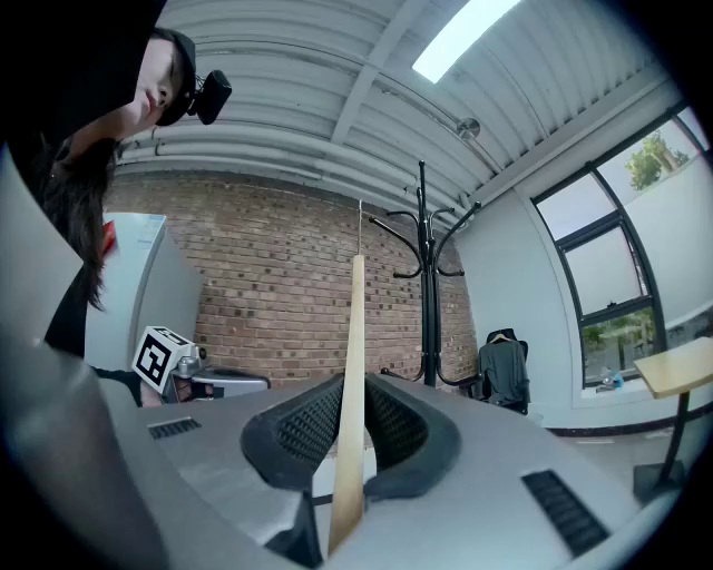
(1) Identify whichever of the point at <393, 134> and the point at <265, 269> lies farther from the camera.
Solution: point at <393, 134>
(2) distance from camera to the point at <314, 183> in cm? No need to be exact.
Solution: 138
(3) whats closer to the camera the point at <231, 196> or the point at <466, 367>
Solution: point at <231, 196>
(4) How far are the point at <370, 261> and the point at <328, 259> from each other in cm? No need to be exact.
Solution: 37
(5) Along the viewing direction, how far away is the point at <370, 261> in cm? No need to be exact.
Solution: 141
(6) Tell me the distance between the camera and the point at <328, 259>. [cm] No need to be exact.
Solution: 125
